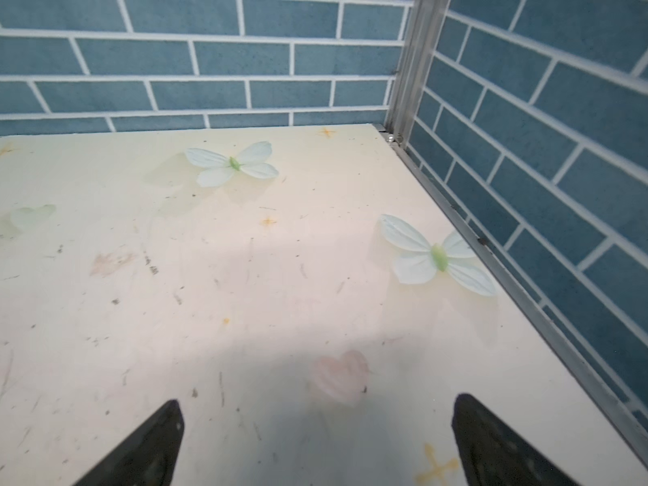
The point at <429, 93> has a depth from the camera of 16.2 inches.
Between the point at <337, 109> and the point at <150, 212>, the one that lies farther from the camera is the point at <337, 109>.
The point at <418, 190> sits 12.6 inches from the camera.
Measured from the camera, the point at <524, 182> is 11.2 inches away.
Between the point at <167, 288> and the point at <46, 419>, the more distant from the lens is the point at <167, 288>.
